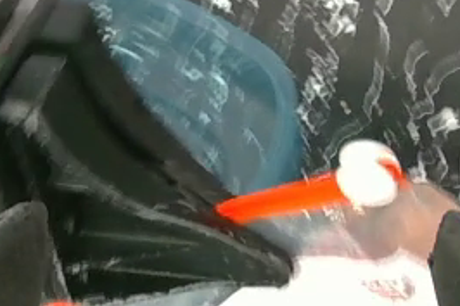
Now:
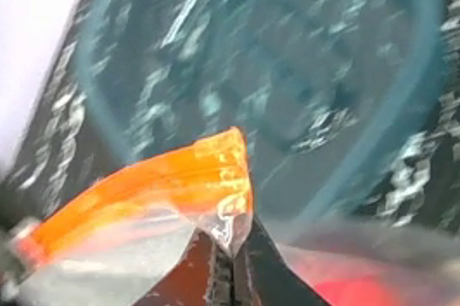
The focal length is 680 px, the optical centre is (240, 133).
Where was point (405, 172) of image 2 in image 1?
hidden
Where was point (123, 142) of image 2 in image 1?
out of view
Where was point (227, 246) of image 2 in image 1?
moved
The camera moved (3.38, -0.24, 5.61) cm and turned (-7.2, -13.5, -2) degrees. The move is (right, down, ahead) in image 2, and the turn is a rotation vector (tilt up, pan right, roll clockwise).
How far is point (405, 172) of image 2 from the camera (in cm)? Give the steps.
Match in image 1: hidden, so can't triangulate
Depth by eye ≈ 45.2 cm
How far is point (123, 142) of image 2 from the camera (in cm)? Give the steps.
Match in image 1: out of view, so can't triangulate
Depth by eye ≈ 66.9 cm
